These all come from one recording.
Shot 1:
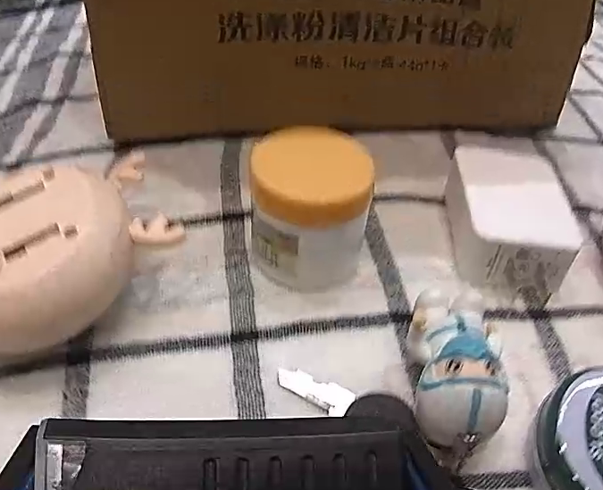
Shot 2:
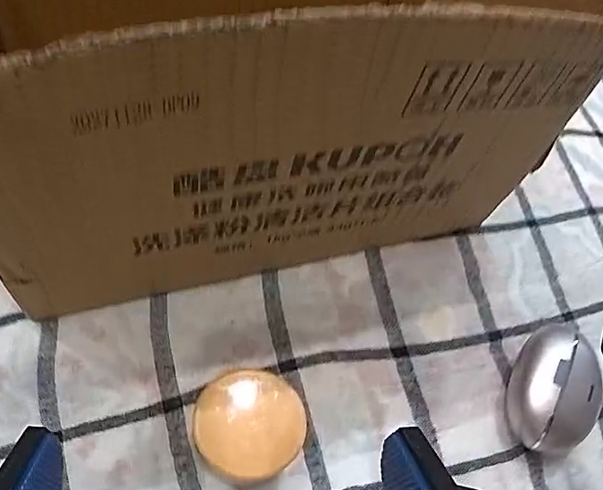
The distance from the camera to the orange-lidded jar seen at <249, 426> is 180 millimetres.
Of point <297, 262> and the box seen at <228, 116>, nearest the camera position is the box seen at <228, 116>.
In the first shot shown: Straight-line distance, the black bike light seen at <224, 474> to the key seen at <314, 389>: 69 millimetres.
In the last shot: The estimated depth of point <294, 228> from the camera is 216 millimetres.
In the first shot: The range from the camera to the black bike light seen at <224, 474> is 90 millimetres.
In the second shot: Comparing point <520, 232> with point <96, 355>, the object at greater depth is point <520, 232>.
